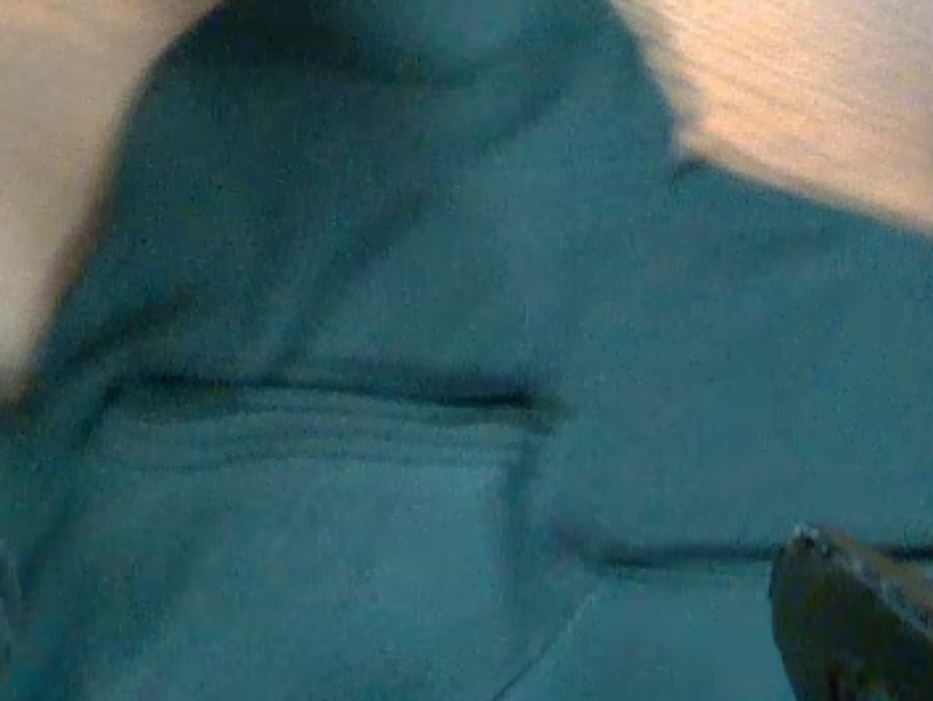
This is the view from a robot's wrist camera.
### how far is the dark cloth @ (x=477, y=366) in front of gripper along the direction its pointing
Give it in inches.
About 7.3 in along the axis.

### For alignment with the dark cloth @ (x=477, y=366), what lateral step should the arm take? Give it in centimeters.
2.8 cm to the right, more or less.

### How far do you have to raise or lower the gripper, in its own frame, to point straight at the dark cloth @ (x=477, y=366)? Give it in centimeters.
The gripper should go 9.0 cm down.

